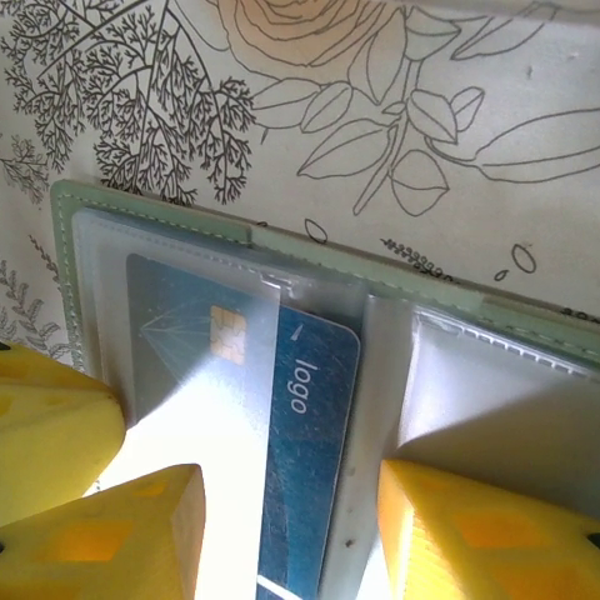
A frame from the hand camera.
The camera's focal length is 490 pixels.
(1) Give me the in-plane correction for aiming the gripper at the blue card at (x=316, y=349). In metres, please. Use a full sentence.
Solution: Getting the TCP in line with the blue card at (x=316, y=349) takes 0.005 meters to the right and 0.025 meters up.
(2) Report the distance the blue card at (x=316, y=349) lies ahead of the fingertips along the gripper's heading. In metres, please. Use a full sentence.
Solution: Measured along the approach axis, the fingertips are short of the blue card at (x=316, y=349) by 0.009 meters.
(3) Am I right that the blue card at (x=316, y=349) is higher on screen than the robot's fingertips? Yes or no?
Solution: Yes.
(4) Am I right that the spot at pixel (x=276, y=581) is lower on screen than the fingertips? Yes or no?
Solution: Yes.
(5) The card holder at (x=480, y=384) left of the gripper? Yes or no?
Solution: no
